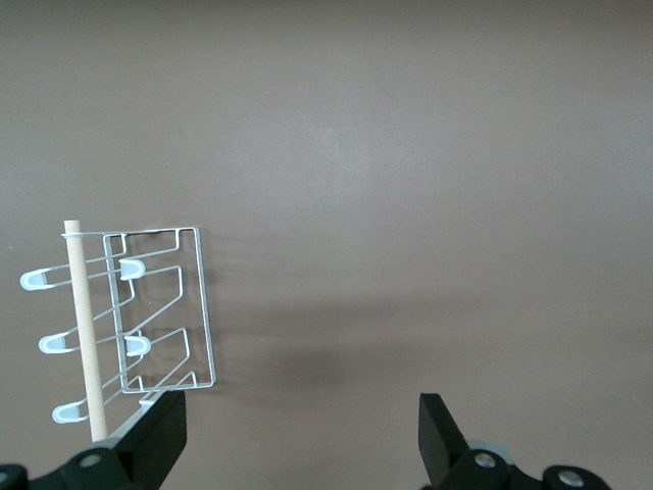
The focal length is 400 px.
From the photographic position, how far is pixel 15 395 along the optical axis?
577mm

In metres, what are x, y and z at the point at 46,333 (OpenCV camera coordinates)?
(-0.411, 0.122, 0.569)

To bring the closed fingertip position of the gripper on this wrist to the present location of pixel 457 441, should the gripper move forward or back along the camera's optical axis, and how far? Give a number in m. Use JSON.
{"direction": "back", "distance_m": 0.050}

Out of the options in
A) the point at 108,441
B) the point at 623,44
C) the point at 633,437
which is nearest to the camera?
the point at 108,441

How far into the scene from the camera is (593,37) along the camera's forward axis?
0.52 meters

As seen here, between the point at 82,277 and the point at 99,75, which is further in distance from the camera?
the point at 99,75

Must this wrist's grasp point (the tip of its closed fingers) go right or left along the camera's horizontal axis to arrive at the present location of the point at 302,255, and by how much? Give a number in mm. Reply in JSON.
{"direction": "left", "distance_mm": 27}

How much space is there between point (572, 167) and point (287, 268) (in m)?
0.41

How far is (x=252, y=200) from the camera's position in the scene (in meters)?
0.55

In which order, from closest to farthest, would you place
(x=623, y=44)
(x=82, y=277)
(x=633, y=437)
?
(x=82, y=277)
(x=623, y=44)
(x=633, y=437)

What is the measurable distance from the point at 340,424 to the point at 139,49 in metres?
0.59

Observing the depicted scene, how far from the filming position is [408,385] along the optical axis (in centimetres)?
56.0

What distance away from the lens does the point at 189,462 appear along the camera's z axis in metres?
0.58

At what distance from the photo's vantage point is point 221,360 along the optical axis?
0.56 metres

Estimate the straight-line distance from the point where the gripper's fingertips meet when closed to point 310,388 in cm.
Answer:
42.3

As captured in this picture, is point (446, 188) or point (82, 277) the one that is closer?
point (82, 277)

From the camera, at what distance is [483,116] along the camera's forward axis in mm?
528

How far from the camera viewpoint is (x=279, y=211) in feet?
1.79

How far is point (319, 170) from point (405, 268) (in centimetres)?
17.9

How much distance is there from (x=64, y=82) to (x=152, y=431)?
595 mm

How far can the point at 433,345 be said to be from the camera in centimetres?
55.5

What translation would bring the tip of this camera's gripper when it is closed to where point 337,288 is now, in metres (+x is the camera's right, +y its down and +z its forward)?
(0.021, -0.008, 0.387)

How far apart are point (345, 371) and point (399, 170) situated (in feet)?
0.95

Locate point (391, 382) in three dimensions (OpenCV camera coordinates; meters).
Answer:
(0.087, 0.189, 0.560)

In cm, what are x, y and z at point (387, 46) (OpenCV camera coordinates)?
(7.7, -27.0, 52.4)

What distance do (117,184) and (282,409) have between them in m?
0.40

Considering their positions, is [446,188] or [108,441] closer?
[108,441]
